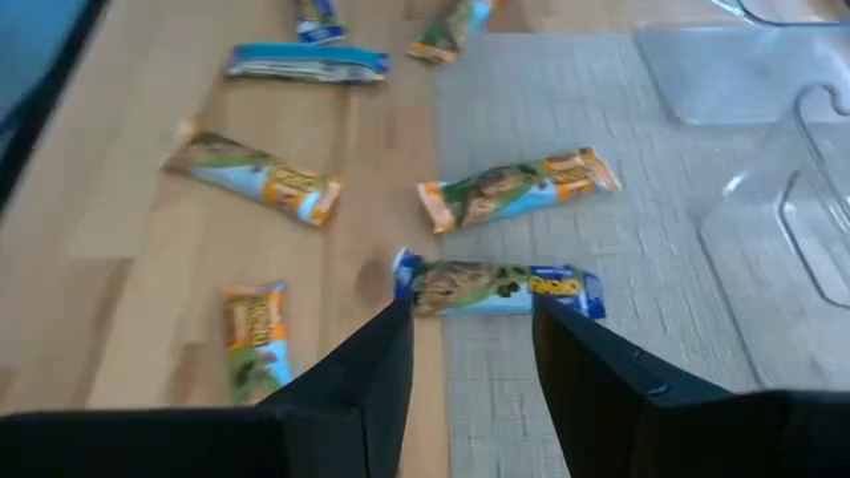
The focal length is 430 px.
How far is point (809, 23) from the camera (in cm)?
42.2
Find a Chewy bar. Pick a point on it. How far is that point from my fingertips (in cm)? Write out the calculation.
Where the fingertips would meet: at (474, 313), depth ≈ 10.9 cm
Chewy bar: at (511, 190), depth ≈ 29.7 cm
Forward = object depth - fingertip depth = 29.7 - 10.9 = 18.8 cm
Right of the fingertips ≈ 4.4 cm
Down from the fingertips ≈ -5.2 cm
Distance = sqrt(forward^2 + right^2 + down^2) = sqrt(18.8^2 + 4.4^2 + (-5.2)^2) = 20.0 cm
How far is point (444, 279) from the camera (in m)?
0.268
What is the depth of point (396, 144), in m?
0.335
